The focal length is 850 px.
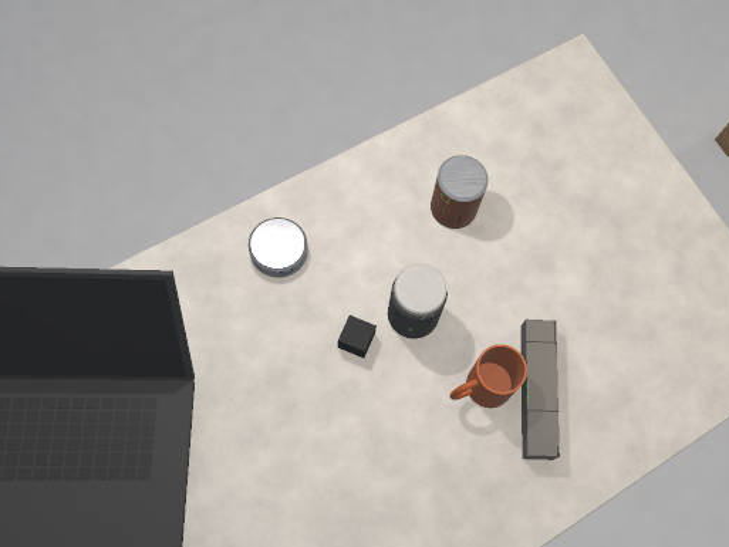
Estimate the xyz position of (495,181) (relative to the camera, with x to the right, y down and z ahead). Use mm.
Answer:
(209, -147, 1339)

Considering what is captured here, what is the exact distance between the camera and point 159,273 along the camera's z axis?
3.435ft

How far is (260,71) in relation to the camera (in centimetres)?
245.6

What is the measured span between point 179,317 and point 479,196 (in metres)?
0.446

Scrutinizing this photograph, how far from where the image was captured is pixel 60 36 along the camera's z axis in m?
2.471

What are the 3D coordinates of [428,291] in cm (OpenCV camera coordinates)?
(8.7, 2.5, 114.2)

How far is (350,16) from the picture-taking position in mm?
2529

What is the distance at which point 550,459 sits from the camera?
118.7 cm

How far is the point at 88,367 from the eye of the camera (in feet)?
3.881

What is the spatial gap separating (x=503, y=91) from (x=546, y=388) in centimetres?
51.1

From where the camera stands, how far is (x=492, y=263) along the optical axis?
1292 mm

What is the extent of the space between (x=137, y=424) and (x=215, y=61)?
4.956 feet

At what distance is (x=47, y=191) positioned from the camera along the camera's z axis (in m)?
2.313

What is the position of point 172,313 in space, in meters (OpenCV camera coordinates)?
(-0.240, 0.051, 1.099)

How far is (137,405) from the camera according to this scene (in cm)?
119.3
